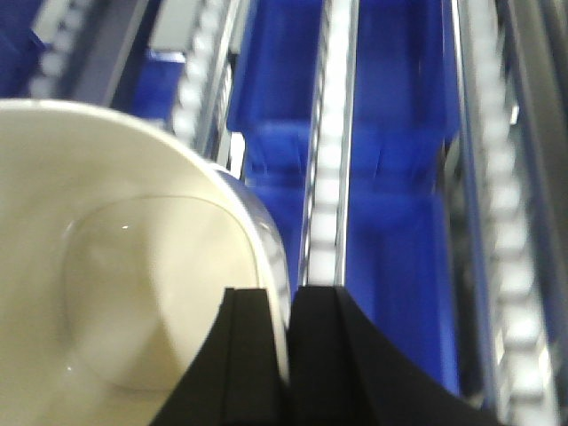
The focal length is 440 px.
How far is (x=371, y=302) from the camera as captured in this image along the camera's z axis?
0.829m

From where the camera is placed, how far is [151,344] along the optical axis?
0.173m

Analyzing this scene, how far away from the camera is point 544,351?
0.321 m

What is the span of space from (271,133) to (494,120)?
14.36 inches

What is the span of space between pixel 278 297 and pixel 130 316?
94 millimetres

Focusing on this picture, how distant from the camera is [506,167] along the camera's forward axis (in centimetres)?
38.8

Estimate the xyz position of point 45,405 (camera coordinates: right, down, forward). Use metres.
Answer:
(-0.080, 0.070, 0.150)

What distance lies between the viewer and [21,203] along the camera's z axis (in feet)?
0.479

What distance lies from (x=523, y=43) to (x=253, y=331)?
0.519m

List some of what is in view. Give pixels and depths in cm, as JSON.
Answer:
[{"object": "white bin", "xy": [133, 284], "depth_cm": 17.6}]

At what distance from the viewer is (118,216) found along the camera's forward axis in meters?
0.175

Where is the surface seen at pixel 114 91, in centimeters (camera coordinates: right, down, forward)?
(-16.6, -10.5, 43.6)

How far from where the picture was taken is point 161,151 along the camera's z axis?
0.134 metres

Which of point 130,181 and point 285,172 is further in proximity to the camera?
point 285,172

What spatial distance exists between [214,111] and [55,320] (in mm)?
336

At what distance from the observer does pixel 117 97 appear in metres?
0.443

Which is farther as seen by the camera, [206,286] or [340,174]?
[340,174]

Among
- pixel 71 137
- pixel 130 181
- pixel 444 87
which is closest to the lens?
pixel 71 137
